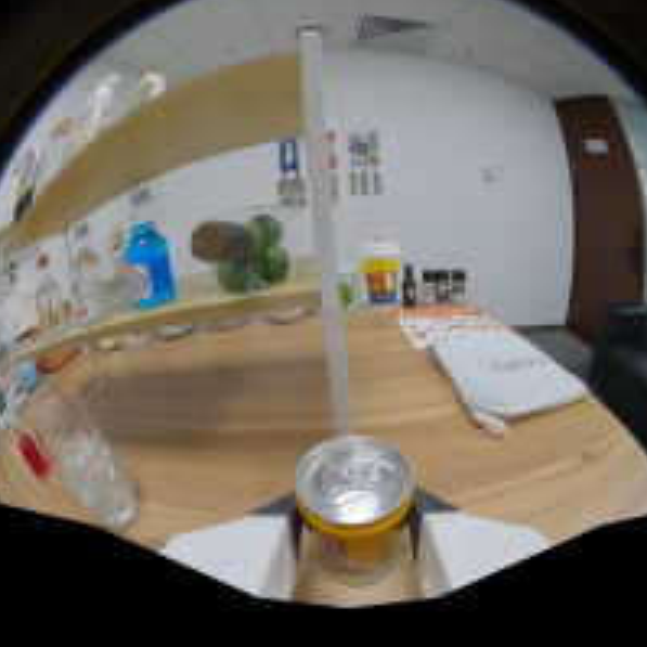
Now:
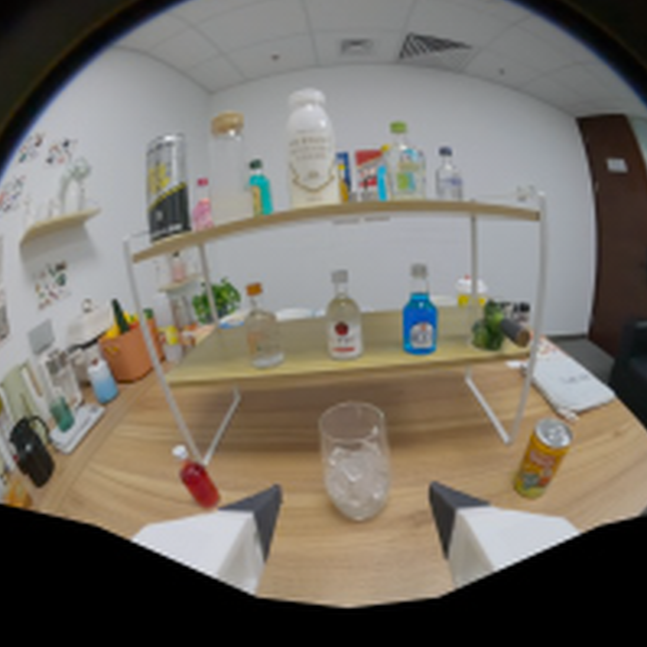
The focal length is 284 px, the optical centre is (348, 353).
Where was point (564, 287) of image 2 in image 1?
[537, 275]
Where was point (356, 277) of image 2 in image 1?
hidden
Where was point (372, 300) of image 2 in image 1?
hidden
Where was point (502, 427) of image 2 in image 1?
hidden
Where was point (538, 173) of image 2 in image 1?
[507, 154]
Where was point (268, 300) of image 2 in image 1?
hidden
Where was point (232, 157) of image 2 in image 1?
out of view
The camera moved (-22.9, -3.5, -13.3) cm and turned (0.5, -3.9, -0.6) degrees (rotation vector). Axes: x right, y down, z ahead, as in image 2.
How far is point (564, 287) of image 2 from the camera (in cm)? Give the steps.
Same point in image 1: (537, 275)
Lens distortion: too large to triangulate
Estimated depth ≈ 207.2 cm
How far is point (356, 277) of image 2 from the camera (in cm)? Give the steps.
Same point in image 1: hidden, so can't triangulate
Estimated depth ≈ 207.1 cm
